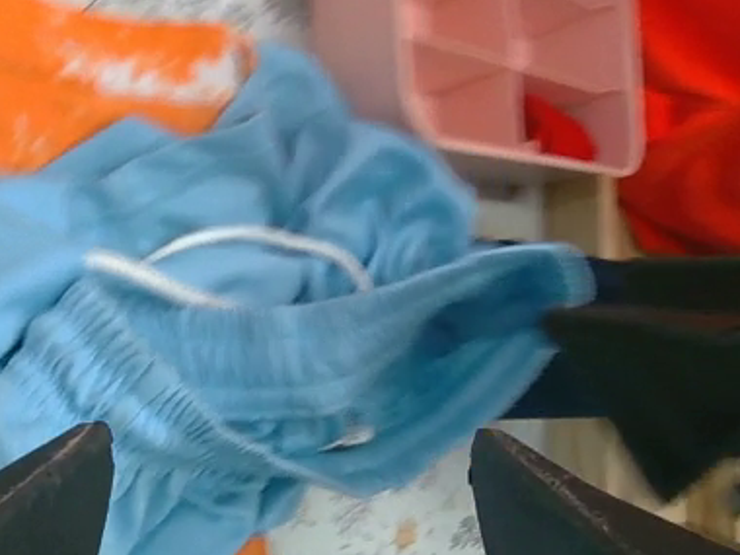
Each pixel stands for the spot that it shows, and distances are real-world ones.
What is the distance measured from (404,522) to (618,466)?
177mm

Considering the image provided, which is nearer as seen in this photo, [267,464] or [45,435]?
[45,435]

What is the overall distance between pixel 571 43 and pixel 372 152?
0.27m

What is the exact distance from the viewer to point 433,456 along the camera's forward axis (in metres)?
0.39

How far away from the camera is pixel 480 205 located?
0.57m

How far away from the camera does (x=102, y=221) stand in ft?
1.04

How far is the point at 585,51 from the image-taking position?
582 mm

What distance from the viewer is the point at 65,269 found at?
26.7cm

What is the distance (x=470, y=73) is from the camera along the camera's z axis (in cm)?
49.9

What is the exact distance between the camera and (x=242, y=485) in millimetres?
341

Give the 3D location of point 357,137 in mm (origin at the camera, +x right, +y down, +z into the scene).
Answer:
(-7, -71, 399)

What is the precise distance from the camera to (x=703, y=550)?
8.7cm

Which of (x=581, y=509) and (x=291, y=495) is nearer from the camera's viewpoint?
(x=581, y=509)

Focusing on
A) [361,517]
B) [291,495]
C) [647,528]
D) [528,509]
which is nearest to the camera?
[647,528]

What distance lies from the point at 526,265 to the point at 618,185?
14.28 inches

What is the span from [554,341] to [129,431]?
0.15m

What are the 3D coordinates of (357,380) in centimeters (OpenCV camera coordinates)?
(-0.6, 4.6, 33.7)

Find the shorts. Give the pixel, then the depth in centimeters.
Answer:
[254,351], 32.3 centimeters
